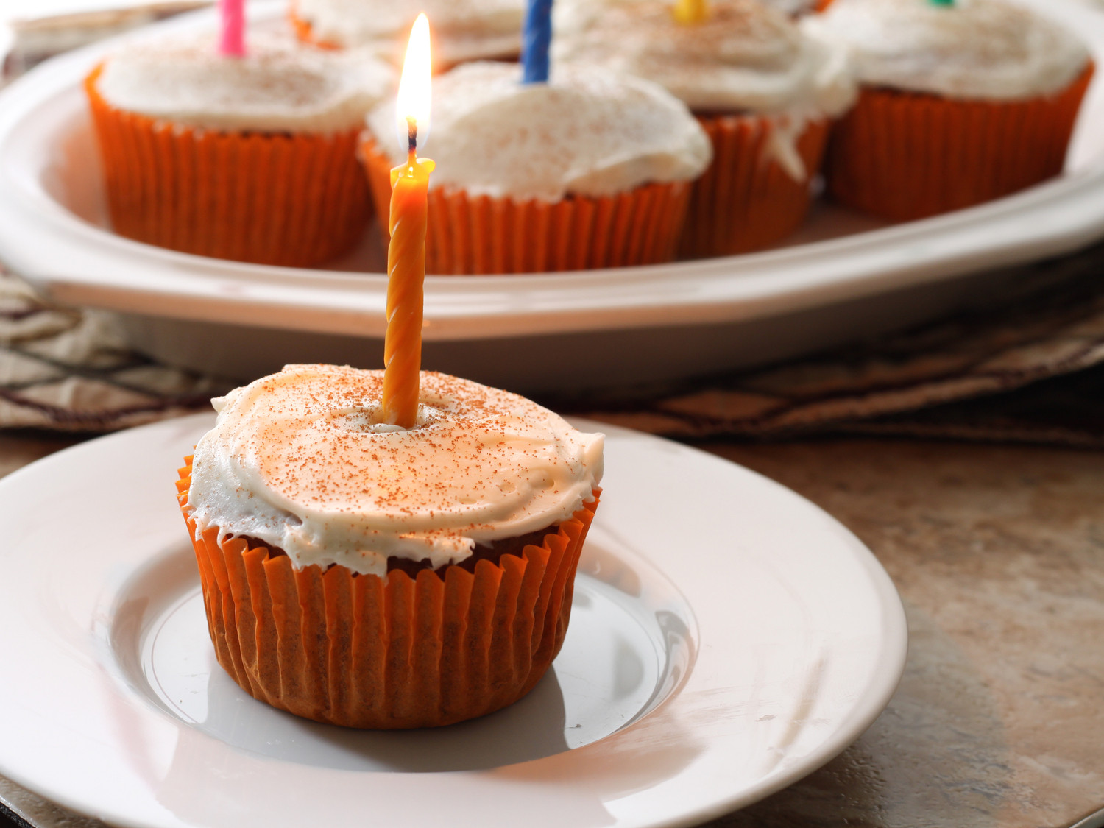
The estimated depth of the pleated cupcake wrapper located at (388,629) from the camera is two hundred eighty-nine millimetres.
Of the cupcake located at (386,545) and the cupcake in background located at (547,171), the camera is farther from the cupcake in background.
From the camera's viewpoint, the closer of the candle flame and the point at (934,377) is the candle flame.
